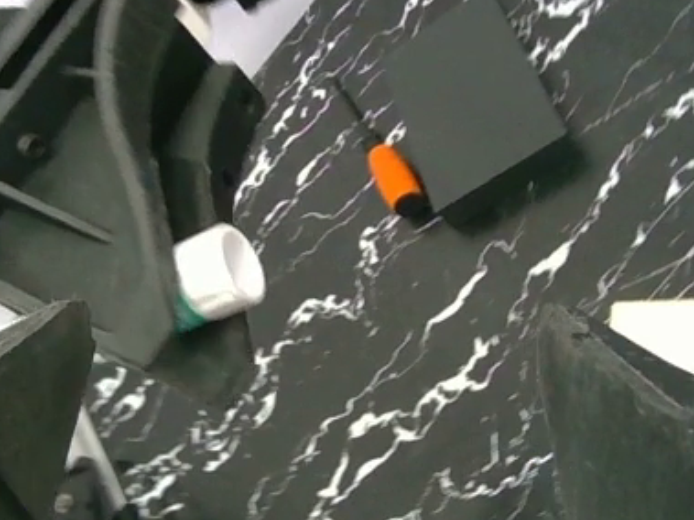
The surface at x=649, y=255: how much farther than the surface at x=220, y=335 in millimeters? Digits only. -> 259
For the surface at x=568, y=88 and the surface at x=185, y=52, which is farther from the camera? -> surface at x=568, y=88
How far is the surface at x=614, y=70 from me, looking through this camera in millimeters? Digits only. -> 512
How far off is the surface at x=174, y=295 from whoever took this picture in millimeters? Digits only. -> 176
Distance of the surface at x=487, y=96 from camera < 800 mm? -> Yep
